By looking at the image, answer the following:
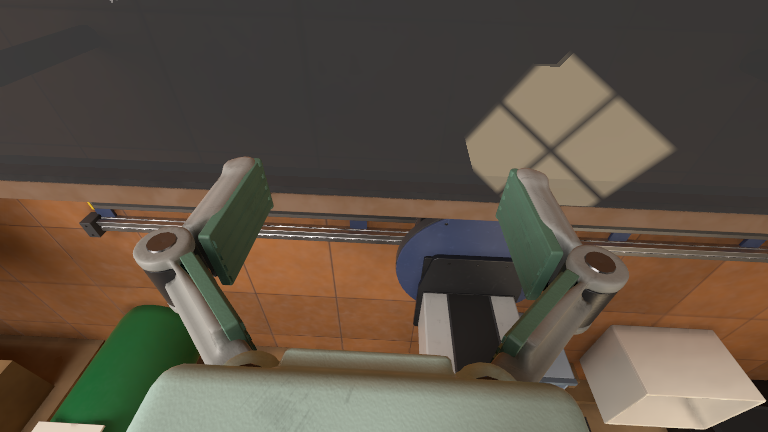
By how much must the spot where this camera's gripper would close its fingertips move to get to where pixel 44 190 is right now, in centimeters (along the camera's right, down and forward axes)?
(-51.9, -2.7, 36.5)

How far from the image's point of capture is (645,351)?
4.600 ft

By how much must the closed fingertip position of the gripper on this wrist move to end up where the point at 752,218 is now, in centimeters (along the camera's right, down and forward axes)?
(53.4, 1.6, 34.0)

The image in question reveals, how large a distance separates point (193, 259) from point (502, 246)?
839 mm

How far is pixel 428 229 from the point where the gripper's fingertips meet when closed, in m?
0.69

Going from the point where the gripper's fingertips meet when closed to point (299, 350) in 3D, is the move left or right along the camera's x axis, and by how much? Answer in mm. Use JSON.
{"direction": "left", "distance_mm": 16}

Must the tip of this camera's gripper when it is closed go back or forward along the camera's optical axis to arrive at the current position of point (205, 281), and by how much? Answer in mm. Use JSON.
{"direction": "back", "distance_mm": 52}

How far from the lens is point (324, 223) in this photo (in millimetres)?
1153

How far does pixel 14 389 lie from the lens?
1.47 meters

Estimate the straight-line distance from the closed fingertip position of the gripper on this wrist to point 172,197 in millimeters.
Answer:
485

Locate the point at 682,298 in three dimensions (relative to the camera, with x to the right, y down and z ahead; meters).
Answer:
(1.225, 0.339, 1.346)

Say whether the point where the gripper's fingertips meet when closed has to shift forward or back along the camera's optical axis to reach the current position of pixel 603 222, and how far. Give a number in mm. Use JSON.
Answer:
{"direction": "forward", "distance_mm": 357}

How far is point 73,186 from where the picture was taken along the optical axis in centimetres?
49.3

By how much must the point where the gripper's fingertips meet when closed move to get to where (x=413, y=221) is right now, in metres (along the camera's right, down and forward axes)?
(0.098, 0.030, 0.956)

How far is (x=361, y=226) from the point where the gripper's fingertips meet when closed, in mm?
1006

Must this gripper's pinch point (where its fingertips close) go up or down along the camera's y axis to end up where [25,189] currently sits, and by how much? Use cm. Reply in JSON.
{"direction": "up", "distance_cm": 2.8}

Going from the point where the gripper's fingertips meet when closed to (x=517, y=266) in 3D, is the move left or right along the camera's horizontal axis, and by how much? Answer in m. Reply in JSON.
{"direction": "right", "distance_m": 0.047}

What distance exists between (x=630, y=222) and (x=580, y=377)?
1826 mm

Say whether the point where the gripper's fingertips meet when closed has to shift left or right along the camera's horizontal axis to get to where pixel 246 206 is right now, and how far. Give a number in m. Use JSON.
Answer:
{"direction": "left", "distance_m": 0.050}

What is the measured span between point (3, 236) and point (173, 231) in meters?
1.85
